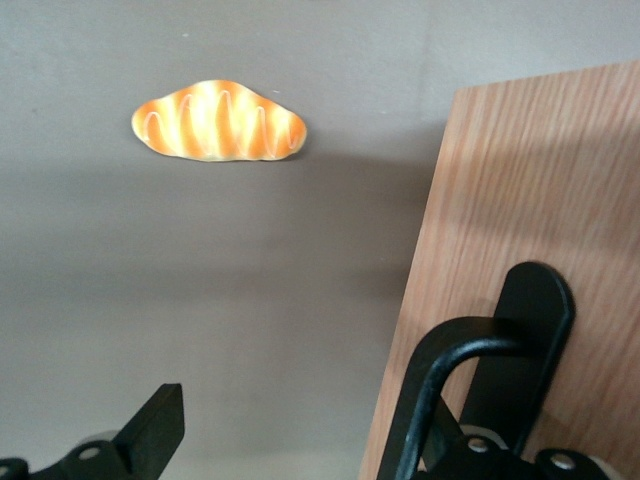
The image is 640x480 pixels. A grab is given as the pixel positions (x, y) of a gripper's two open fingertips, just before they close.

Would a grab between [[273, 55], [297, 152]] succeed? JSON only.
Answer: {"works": false, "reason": "slips"}

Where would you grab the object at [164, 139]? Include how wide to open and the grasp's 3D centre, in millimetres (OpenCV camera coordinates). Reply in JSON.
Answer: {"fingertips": [[220, 67], [228, 171]], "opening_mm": 83, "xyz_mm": [-82, -104, 324]}

